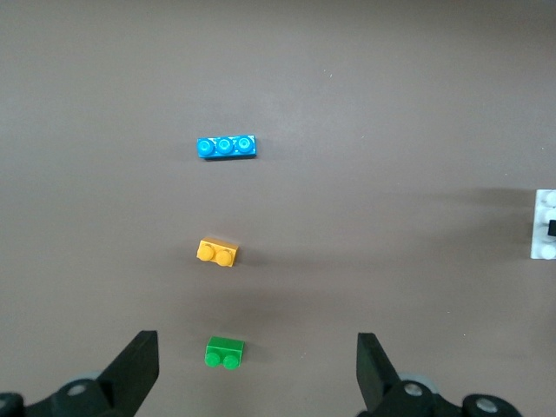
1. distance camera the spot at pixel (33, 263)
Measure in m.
0.606
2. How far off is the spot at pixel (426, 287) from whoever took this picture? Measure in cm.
62.0
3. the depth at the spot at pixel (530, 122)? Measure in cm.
59.1
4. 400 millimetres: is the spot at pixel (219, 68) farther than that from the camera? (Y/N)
Y
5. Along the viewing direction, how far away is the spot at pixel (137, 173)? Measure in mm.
592
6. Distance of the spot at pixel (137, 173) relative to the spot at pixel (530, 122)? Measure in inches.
27.6
